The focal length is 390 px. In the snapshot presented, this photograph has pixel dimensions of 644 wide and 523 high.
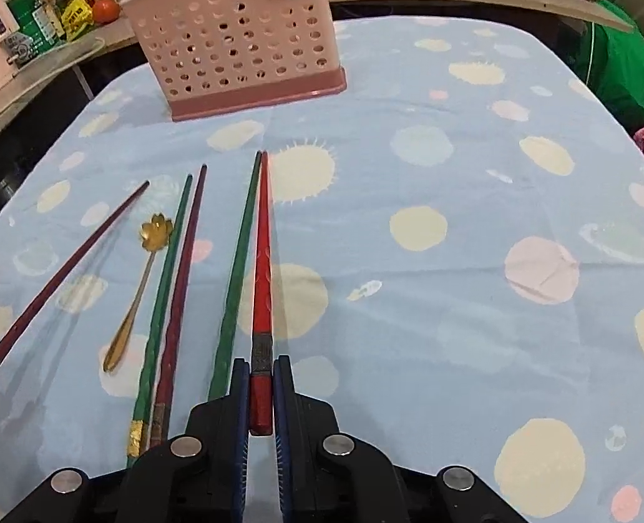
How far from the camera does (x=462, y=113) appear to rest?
11.75 inches

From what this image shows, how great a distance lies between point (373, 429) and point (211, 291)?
0.12m

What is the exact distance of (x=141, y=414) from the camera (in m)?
0.17

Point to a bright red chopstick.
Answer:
[262,281]

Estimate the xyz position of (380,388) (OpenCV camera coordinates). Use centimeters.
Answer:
(2.8, 5.9, 17.3)

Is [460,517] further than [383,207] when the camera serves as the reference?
No

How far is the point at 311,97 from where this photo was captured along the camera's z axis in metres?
0.34

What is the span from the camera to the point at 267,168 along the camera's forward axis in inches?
11.10

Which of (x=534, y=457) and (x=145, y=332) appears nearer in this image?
(x=534, y=457)

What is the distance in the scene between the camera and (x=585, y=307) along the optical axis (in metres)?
0.18

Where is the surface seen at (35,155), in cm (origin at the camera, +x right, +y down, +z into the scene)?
(-56.9, -22.7, 60.6)

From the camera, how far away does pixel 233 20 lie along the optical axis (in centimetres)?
28.5

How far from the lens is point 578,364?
16.0 cm

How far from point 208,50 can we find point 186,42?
0.071ft

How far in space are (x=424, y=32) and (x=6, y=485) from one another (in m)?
0.62

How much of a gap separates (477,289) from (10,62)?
3.053 ft

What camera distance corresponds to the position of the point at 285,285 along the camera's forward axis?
217 millimetres

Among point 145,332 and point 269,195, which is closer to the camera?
point 145,332
